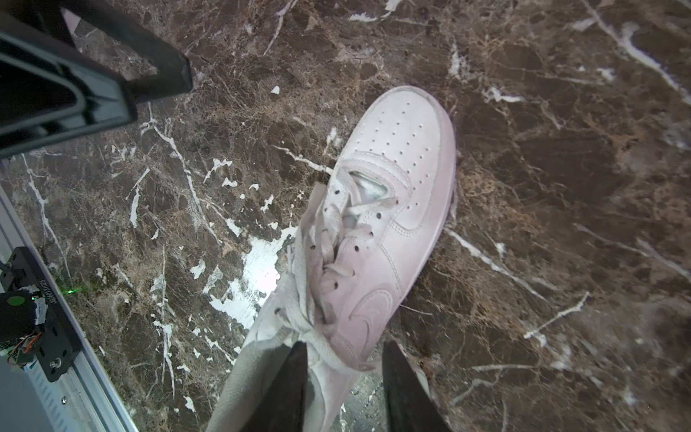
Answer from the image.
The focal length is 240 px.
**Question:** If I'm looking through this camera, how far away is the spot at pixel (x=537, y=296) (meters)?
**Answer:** about 0.190 m

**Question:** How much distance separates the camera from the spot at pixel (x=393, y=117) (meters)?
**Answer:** about 0.174 m

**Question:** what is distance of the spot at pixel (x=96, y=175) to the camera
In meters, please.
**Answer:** about 0.347 m

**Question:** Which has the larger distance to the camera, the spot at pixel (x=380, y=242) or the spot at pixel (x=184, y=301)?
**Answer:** the spot at pixel (x=184, y=301)

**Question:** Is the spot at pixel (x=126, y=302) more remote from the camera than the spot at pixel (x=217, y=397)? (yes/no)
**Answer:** yes

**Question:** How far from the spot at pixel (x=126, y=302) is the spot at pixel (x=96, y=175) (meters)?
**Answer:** about 0.179 m

